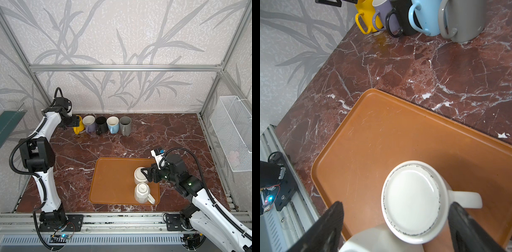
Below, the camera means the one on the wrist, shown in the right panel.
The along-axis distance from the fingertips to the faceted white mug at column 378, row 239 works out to 2.3 centimeters.
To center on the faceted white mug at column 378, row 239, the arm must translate left.
